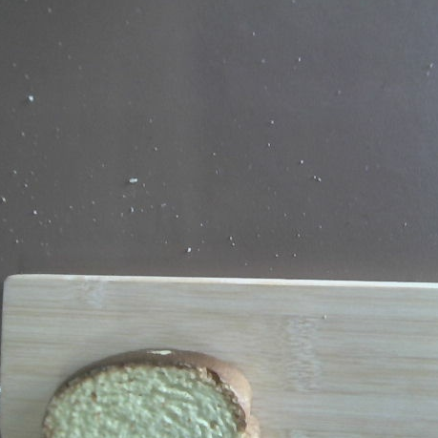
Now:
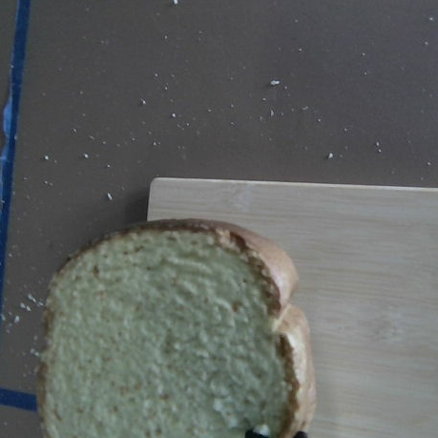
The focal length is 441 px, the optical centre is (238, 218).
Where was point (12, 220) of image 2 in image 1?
out of view
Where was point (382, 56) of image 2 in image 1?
[230, 156]
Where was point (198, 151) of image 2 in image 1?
[61, 248]
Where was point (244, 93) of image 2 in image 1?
[105, 190]
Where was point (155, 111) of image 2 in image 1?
[15, 208]
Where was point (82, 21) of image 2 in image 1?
out of view
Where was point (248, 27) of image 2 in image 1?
[105, 125]
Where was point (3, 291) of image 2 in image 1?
out of view
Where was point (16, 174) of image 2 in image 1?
out of view
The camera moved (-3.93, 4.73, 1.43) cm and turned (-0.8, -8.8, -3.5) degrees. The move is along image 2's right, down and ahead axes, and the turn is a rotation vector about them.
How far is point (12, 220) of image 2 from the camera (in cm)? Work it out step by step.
In image 1: out of view, so can't triangulate
Depth by eye ≈ 28.1 cm
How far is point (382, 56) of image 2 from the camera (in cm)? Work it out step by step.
In image 1: (230, 156)
Lens distortion: small
With the camera's turn undone = (230, 156) rotated by (0.8, 8.8, 3.5) degrees = (302, 151)
Shift in y = 151 - 56 = 95 px
Pixels from centre = 151 - 218 = -67 px
Depth = (focal length * move down - pixels from centre * move ahead) / shift = (441 * 4.73 - (-67) * 1.43) / 95 = (2085.93 - (-95.81)) / 95 = 2181.74 / 95 = 23.0 cm
